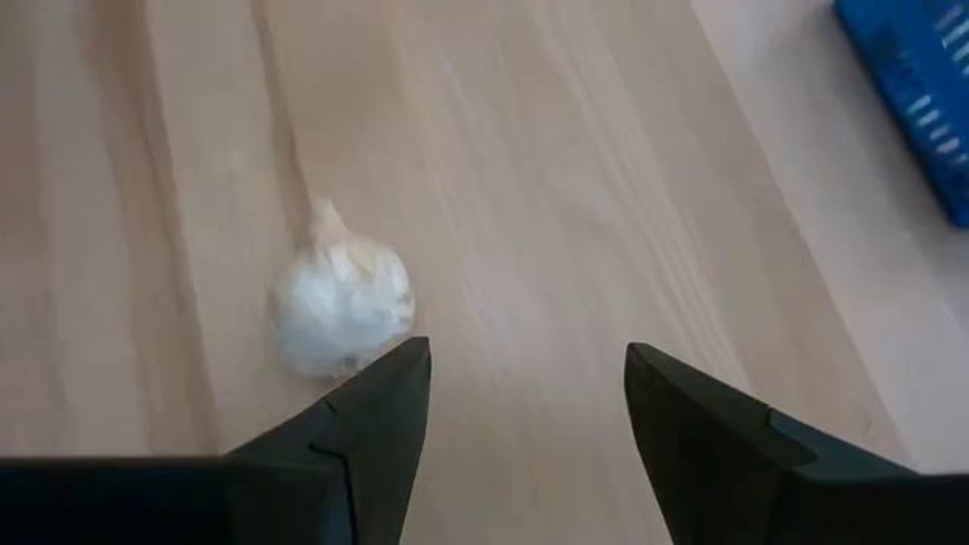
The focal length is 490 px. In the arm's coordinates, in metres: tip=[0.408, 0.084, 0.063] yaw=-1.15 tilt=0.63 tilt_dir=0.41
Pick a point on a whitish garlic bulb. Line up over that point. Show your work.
Whitish garlic bulb: at (344, 297)
Where the gripper would land: (513, 379)
Gap right in the image: about -0.051 m
Gap up in the image: about 0.019 m
Image right, in the arm's axes = (cos(yaw), sin(yaw)) = (cos(-1.15), sin(-1.15)) = (0.408, -0.913)
Image up, in the arm's axes = (-sin(yaw), cos(yaw)) = (0.913, 0.408)
Move = gap right * image right + gap up * image up = -0.051 * (0.408, -0.913) + 0.019 * (0.913, 0.408) = (-0.003, 0.054) m
New position = tip + move = (0.408, 0.084) + (-0.003, 0.054) = (0.405, 0.138) m
Distance to move = sqrt((-0.003)^2 + 0.054^2) = 0.054 m
Lined up already (within 0.02 m)? 0.054 >= 0.02, so no
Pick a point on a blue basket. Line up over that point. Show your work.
Blue basket: at (910, 32)
Where the gripper would land: (513, 379)
Gap right in the image: about 0.160 m
Gap up in the image: about 0.138 m
Image right, in the arm's axes = (cos(yaw), sin(yaw)) = (cos(-1.15), sin(-1.15)) = (0.408, -0.913)
Image up, in the arm's axes = (-sin(yaw), cos(yaw)) = (0.913, 0.408)
Move = gap right * image right + gap up * image up = 0.160 * (0.408, -0.913) + 0.138 * (0.913, 0.408) = (0.191, -0.090) m
New position = tip + move = (0.408, 0.084) + (0.191, -0.090) = (0.599, -0.006) m
Distance to move = sqrt(0.191^2 + (-0.090)^2) = 0.211 m
Lined up already (within 0.02 m)? 0.211 >= 0.02, so no
